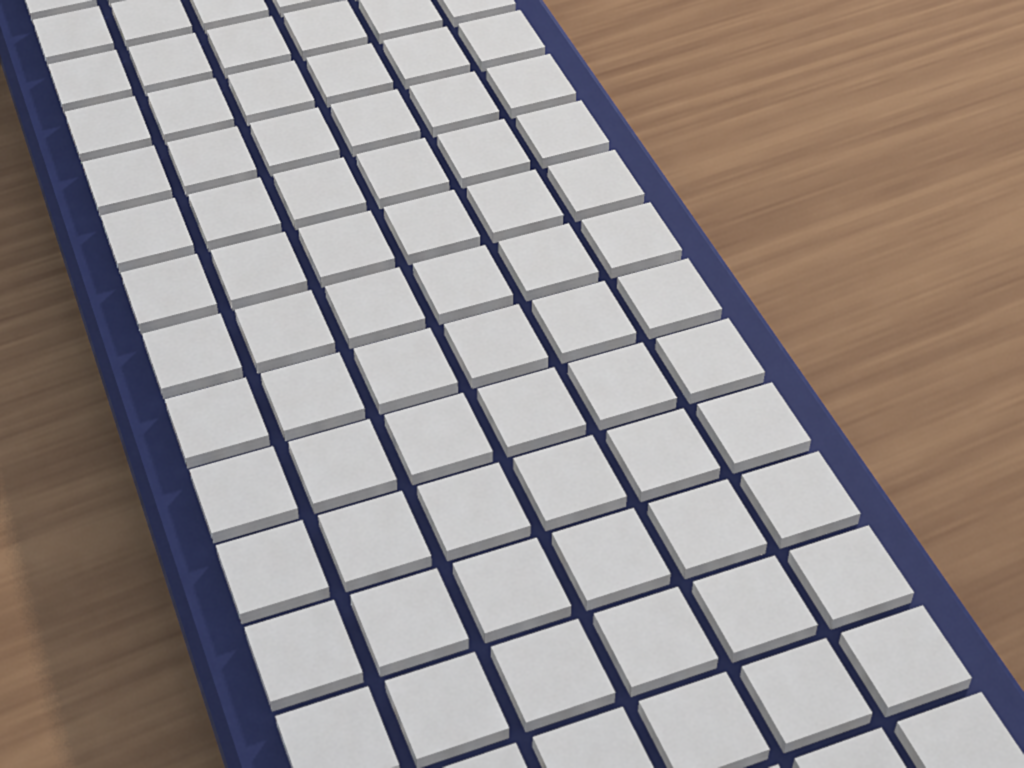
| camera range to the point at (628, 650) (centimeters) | 29.7 |
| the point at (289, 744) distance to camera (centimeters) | 28.4 |
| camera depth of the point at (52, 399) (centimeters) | 35.9 |
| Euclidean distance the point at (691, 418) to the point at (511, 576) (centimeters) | 5.3 |
